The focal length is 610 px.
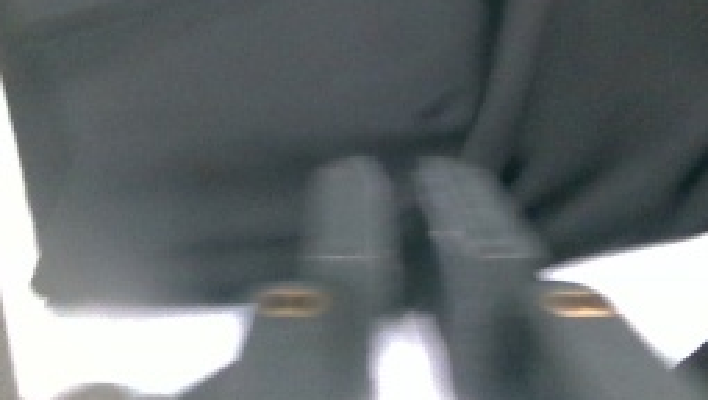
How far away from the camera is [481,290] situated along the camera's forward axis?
2.98 inches

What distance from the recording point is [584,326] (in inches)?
2.71

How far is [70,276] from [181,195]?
0.091 feet

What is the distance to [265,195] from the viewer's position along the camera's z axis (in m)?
0.124

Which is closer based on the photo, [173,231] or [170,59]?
[173,231]

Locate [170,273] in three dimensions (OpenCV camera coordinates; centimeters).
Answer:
(-3.7, 1.5, 12.1)

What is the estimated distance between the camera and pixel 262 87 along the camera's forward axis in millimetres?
148

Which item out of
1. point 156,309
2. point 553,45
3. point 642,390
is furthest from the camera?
point 553,45

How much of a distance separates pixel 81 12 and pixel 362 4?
80 mm

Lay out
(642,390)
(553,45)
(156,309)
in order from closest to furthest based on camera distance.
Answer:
1. (642,390)
2. (156,309)
3. (553,45)

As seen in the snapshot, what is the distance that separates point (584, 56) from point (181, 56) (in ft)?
0.336

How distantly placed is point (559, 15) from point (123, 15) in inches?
4.64

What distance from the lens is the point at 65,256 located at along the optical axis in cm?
12.7

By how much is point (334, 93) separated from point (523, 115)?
0.043m

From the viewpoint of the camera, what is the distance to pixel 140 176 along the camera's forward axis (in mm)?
139

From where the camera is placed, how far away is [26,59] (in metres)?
0.162

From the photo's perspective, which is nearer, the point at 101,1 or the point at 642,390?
the point at 642,390

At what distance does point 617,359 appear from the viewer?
64 mm

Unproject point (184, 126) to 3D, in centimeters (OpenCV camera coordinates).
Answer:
(-4.1, -1.8, 14.6)

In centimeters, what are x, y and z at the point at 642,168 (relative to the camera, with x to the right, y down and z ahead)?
(5.8, -0.7, 12.3)

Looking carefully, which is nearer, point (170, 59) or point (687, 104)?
point (687, 104)

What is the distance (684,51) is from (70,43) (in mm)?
157

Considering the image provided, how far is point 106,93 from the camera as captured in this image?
158mm
